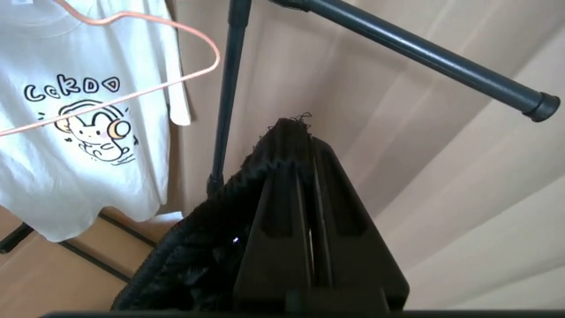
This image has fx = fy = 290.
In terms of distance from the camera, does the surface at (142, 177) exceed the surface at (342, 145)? Yep.
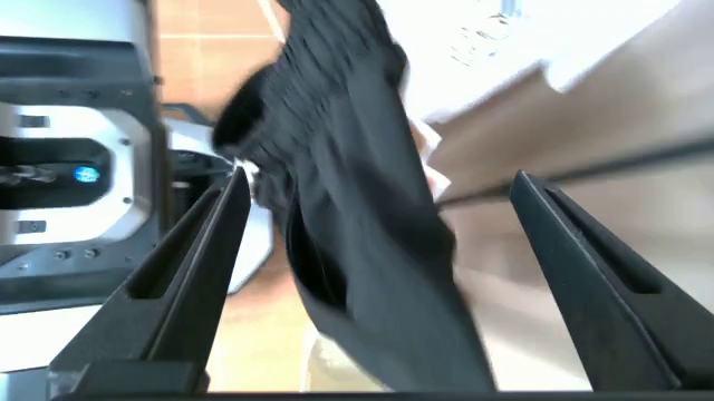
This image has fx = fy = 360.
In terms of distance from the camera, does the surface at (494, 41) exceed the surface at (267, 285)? Nope.
